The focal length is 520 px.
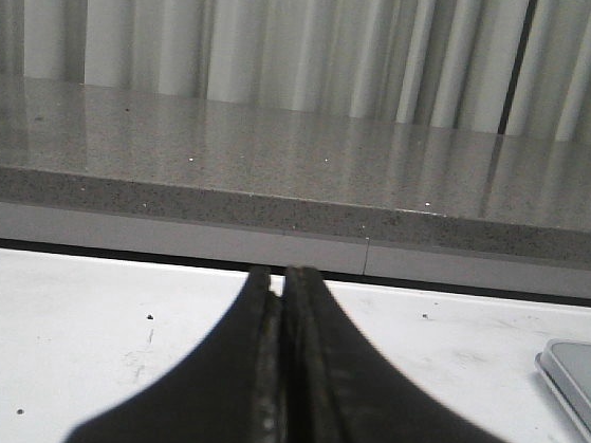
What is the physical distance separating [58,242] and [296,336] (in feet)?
1.861

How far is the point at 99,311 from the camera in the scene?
49.1cm

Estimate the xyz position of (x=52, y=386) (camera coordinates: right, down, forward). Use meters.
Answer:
(-0.180, 0.121, 0.393)

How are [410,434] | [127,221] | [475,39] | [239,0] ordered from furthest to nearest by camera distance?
[475,39] > [239,0] > [127,221] > [410,434]

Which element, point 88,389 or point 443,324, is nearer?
point 88,389

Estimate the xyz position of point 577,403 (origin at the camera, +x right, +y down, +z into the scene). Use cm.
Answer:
(21.3, 13.6, 40.7)

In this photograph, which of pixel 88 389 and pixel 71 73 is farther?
pixel 71 73

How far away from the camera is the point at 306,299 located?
0.099m

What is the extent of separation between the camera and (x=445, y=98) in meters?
1.169

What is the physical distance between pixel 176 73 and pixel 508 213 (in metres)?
0.802

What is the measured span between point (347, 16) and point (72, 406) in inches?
38.74

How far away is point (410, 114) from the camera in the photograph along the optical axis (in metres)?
1.183

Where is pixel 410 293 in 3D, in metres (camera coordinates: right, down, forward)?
(0.132, 0.082, 0.603)

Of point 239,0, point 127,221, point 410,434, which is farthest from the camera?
point 239,0

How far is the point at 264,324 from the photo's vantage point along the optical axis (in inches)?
3.59

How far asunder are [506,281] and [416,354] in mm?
194

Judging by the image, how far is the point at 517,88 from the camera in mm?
1164

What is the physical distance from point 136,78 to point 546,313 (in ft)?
3.118

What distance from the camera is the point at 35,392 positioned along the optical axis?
0.384m

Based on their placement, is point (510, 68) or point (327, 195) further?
point (510, 68)

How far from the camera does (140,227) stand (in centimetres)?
58.7

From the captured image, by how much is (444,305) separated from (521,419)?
6.85 inches

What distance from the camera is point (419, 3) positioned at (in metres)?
1.098
